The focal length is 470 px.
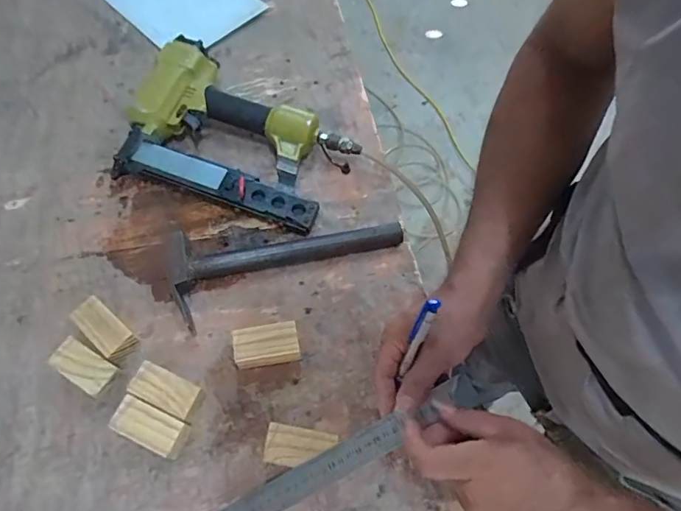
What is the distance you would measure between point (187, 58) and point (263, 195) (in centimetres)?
23.9

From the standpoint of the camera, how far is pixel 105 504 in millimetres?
471

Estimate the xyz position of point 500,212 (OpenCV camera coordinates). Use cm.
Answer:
(13.7, -3.8, 41.6)

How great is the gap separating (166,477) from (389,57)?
1675 mm

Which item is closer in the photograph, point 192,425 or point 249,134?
point 192,425

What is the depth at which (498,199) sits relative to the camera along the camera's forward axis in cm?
41.4

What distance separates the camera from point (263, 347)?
517 mm

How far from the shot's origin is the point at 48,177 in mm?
624

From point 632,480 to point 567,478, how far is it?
16.1 centimetres

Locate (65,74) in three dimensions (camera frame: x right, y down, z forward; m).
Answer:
(-0.442, -0.291, 0.712)

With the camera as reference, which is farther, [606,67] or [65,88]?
[65,88]

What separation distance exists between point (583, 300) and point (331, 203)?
1.213 ft

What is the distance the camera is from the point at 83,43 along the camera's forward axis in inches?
29.29

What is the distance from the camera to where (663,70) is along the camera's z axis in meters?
0.227

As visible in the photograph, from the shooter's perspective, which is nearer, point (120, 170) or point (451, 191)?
point (120, 170)

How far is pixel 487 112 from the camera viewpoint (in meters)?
1.743

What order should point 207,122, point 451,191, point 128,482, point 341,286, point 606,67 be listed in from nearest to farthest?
point 606,67 → point 128,482 → point 341,286 → point 207,122 → point 451,191

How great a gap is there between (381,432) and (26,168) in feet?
1.929

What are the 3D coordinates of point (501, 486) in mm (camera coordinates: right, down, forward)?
(114, 164, 355)

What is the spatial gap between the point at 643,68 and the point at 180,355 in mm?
495

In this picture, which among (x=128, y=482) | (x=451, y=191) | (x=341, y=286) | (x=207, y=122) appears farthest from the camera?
(x=451, y=191)

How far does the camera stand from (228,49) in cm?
75.3

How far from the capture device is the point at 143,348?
1.756 ft
